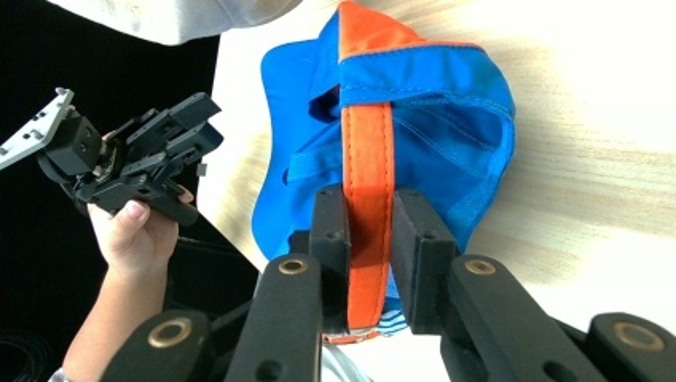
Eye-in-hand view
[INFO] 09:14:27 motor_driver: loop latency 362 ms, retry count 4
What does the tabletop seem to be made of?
It seems to be made of light-coloured wood or a wood-look material.
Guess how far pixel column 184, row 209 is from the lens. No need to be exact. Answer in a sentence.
Relative to the camera, pixel column 184, row 209 sits at a depth of 36 centimetres.
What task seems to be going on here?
Gripping a cap by its strap
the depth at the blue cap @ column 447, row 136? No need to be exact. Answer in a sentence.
From where the picture was taken, the blue cap @ column 447, row 136 is about 14 centimetres away.
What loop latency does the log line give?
The log line gives a loop latency of 362 ms.
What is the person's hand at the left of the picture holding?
It is holding a black mechanical device that looks like another gripper.
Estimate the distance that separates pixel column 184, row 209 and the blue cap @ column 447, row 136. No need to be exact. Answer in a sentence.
A string stretched from pixel column 184, row 209 to the blue cap @ column 447, row 136 would measure 31 centimetres.
